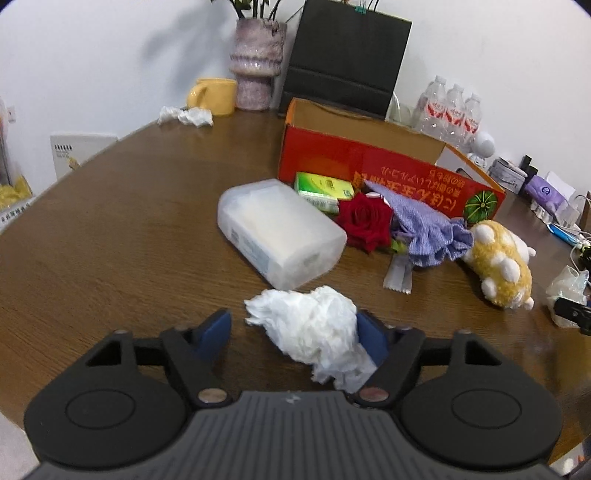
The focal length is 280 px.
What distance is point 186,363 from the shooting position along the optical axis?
0.074 metres

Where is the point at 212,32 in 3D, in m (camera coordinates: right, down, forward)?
(-0.231, -0.608, 0.578)

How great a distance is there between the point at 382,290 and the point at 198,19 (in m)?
0.841

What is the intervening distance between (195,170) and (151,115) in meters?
0.631

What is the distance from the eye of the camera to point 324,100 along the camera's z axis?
587 millimetres

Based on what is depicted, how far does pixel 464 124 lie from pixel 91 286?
86.8 centimetres

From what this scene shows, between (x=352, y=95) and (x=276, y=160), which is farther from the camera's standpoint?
(x=352, y=95)

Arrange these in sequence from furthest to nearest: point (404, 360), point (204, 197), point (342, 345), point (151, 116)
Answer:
point (151, 116) > point (204, 197) > point (342, 345) > point (404, 360)

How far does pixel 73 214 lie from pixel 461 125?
870mm

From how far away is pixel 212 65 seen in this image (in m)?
0.642

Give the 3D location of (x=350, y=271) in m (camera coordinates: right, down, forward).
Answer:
(0.048, 0.020, 0.228)

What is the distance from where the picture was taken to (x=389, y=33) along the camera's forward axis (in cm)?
46.6

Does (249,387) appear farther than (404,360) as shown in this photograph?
Yes

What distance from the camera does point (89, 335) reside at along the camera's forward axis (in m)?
0.133

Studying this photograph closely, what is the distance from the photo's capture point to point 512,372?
0.180 feet

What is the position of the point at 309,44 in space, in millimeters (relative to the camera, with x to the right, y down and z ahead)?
(36, -465, 505)

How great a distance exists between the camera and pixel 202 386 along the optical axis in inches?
2.46

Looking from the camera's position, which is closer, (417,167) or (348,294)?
(348,294)

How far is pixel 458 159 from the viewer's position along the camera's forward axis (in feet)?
1.466

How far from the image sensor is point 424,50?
55.3 centimetres

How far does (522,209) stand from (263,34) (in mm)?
801

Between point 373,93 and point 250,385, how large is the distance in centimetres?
64.9

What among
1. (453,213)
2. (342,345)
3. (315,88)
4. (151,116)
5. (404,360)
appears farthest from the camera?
(151,116)
